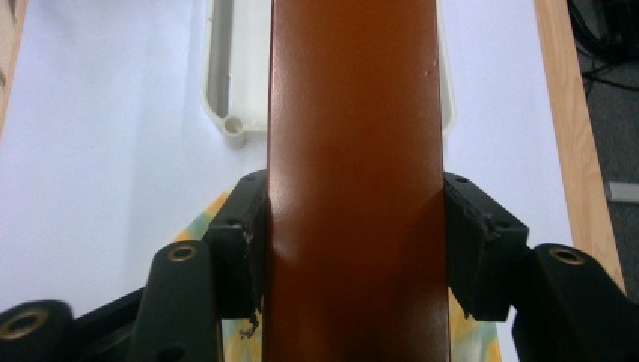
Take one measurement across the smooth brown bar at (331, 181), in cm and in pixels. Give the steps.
Real span ≈ 4.1 cm
Opposite edges: (269, 181), (442, 181)
Apparent span = 442 − 269 = 173 px
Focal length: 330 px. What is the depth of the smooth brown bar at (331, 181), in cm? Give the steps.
Distance from the camera = focal length × real span ÷ apparent span = 330 × 4.1 ÷ 173 = 7.8 cm
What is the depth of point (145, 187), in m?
0.25
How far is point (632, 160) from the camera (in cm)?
127.9
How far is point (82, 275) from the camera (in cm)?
22.9
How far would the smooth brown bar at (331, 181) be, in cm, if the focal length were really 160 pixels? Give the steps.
Distance from the camera = focal length × real span ÷ apparent span = 160 × 4.1 ÷ 173 = 3.8 cm
